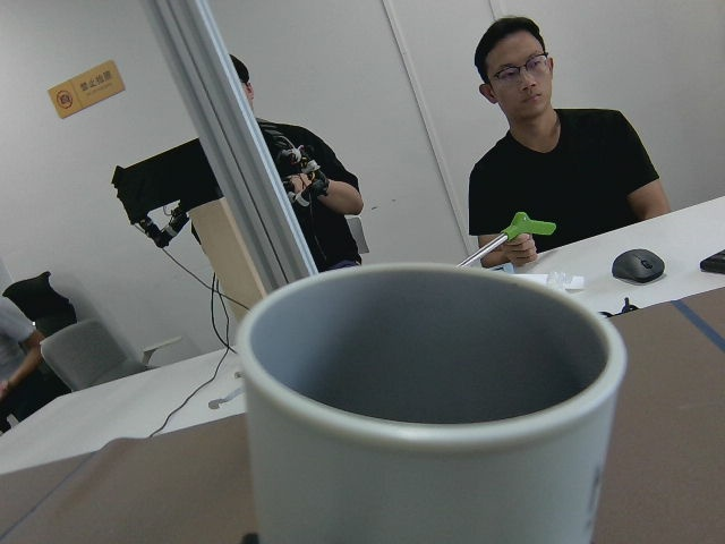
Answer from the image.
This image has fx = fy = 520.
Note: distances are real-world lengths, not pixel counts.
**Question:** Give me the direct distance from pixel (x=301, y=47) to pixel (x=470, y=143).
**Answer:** Around 0.89 m.

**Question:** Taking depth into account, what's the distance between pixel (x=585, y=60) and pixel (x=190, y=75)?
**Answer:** Around 2.15 m.

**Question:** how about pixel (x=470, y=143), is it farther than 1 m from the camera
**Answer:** Yes.

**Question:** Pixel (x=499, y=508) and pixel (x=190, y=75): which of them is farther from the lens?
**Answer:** Pixel (x=190, y=75).

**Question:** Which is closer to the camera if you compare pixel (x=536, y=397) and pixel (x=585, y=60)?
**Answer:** Pixel (x=536, y=397).

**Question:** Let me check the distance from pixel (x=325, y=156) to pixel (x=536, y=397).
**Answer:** Around 1.61 m.

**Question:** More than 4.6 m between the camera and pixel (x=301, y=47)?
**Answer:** No.

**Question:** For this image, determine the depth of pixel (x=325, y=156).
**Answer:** Around 1.69 m.

